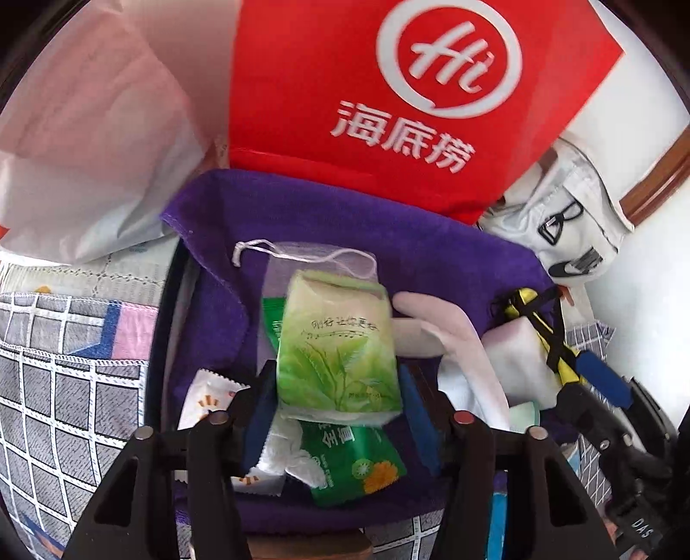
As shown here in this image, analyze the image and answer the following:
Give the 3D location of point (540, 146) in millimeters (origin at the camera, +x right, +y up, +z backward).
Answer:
(151, 116, -132)

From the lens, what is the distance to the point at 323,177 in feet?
0.567

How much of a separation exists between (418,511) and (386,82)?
23.6cm

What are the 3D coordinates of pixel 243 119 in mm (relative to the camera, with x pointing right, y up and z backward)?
(-60, 110, -127)

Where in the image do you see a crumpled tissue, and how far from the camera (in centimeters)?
(284, 452), 10.7 centimeters

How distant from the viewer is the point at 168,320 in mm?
118

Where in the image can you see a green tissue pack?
(339, 353)

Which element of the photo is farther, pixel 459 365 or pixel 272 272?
pixel 272 272

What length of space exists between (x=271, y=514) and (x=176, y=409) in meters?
0.071

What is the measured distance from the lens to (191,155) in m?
0.141

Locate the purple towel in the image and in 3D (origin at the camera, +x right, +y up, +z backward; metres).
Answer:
(345, 224), at (0.003, 0.054, -0.188)

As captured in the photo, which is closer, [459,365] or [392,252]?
[459,365]

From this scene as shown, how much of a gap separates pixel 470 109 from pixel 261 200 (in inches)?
5.88

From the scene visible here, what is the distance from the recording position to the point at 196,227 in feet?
0.429

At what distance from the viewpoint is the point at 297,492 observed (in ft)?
0.383

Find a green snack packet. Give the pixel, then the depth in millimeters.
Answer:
(354, 461), 119 millimeters

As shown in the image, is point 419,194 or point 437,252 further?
point 437,252

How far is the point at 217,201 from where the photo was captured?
0.151m

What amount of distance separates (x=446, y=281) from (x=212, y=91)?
0.762 ft

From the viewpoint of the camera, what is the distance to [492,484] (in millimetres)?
46

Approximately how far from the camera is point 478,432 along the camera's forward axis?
0.066 metres
